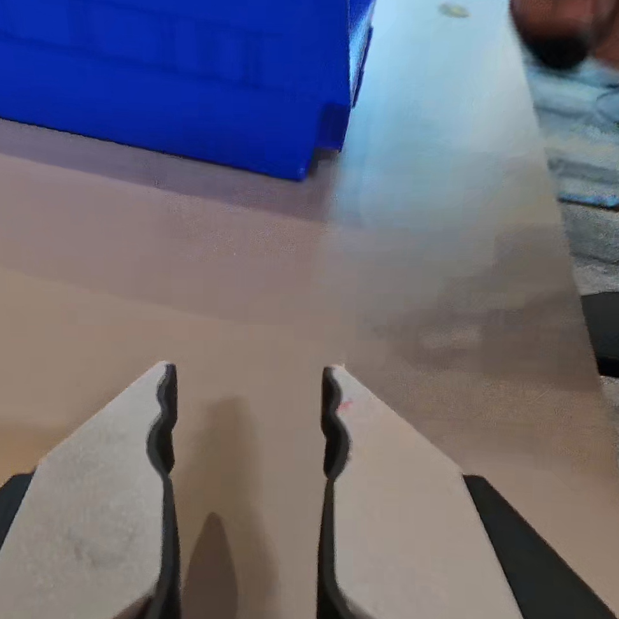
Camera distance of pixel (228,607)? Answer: ~15.1 cm.
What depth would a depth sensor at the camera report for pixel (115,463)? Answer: ~8.8 cm.
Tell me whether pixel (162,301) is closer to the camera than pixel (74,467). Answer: Nope.
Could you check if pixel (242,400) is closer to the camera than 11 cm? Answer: Nope.
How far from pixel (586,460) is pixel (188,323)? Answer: ~18.5 cm.
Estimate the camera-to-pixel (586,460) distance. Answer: ~22.5 cm.
